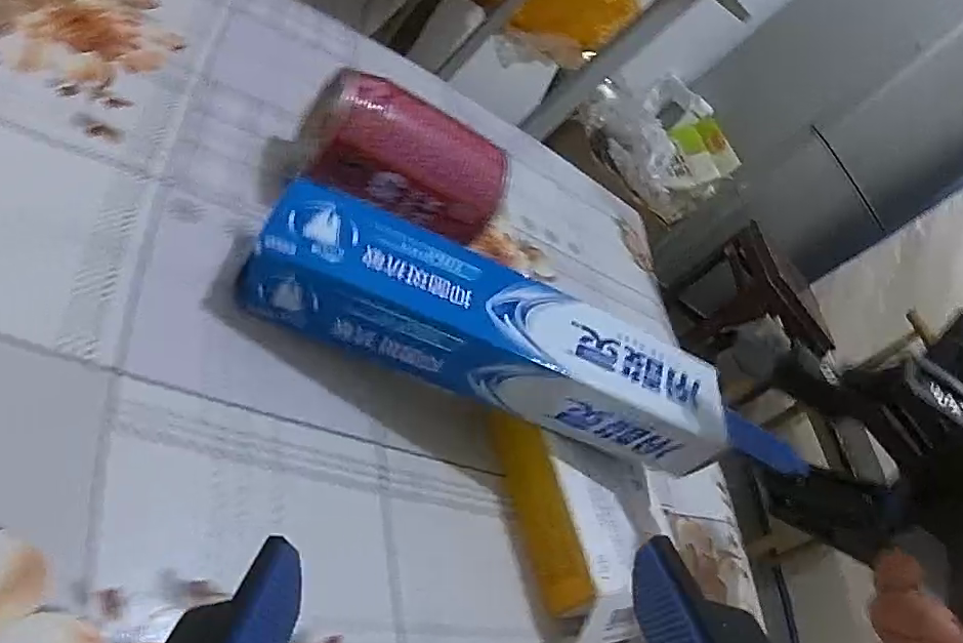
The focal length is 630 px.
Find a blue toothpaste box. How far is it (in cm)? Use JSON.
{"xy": [336, 269], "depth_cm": 20.3}
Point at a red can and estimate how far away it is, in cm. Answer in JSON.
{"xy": [387, 149], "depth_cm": 24.7}
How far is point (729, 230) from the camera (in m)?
1.612
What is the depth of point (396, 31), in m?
1.223
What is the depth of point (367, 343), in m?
0.222
